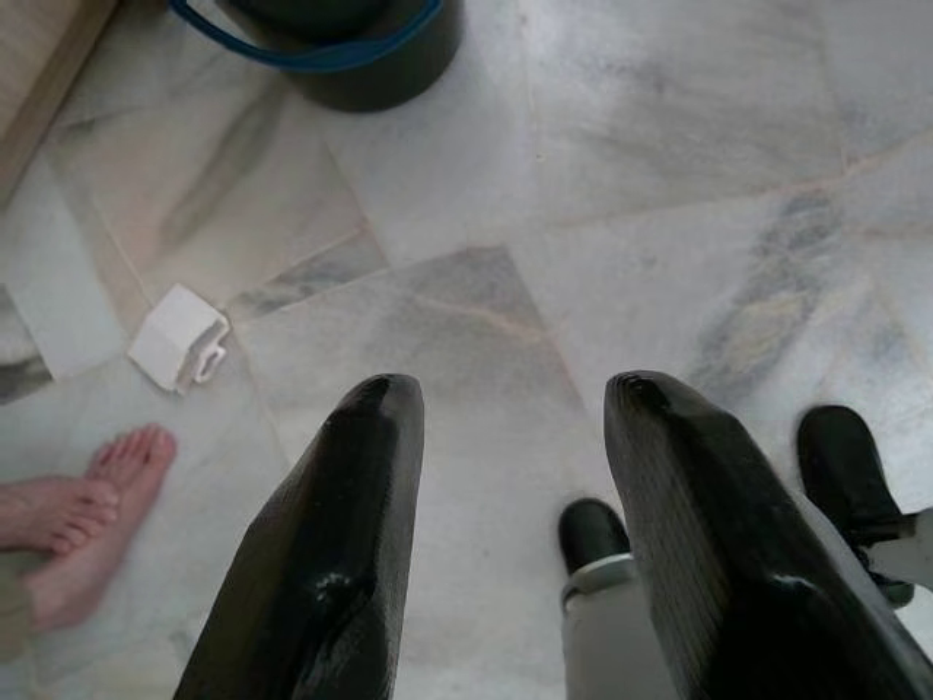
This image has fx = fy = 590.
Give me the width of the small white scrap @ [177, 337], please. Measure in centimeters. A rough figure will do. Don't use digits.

Ten centimetres.

